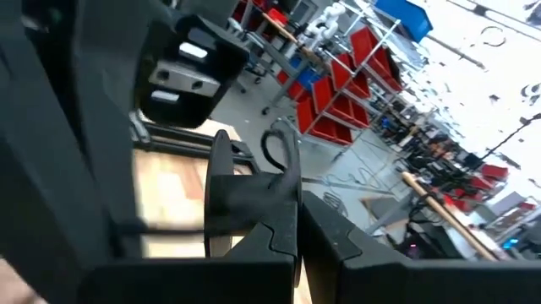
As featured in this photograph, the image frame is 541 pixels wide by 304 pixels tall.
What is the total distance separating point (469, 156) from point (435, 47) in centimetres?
177.4

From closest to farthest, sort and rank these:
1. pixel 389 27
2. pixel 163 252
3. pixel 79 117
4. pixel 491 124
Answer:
pixel 79 117, pixel 163 252, pixel 389 27, pixel 491 124

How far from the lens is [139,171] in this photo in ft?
1.612

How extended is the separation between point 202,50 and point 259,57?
13.131 ft

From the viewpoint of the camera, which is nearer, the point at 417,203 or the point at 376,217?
the point at 417,203

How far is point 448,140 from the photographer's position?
14.686ft

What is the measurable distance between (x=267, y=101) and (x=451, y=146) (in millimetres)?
3105

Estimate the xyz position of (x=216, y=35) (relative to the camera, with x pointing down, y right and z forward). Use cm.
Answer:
(-5.3, -2.5, 12.2)

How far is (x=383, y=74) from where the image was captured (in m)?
3.129

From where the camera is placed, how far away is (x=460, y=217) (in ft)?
6.568

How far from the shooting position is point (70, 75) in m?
0.067

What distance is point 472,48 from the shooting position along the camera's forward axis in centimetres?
380.1

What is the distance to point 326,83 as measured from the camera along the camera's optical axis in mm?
3195

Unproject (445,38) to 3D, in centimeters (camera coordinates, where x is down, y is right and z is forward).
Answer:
(-169.4, 254.9, 397.8)

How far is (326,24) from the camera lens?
3.268m

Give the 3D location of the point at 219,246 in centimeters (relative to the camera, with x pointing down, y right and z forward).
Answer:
(3.9, -2.2, 11.5)

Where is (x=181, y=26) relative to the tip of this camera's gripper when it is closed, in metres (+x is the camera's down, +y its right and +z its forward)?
(-0.072, -0.049, 0.005)

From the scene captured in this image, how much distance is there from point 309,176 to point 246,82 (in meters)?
1.887

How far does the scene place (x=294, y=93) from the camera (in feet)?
11.610

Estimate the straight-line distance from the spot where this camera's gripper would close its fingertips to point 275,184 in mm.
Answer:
14

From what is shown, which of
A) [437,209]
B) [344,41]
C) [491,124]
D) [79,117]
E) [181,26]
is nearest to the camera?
[79,117]

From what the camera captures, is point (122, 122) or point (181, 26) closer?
point (122, 122)

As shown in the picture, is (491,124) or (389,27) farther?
(491,124)

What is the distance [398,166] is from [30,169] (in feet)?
17.917

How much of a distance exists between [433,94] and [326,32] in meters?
2.331

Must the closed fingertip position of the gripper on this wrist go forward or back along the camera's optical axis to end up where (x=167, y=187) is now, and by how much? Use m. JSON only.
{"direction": "forward", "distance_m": 0.396}

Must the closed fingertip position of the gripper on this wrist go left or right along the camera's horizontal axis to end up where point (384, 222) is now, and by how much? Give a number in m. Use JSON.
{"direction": "right", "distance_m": 1.115}
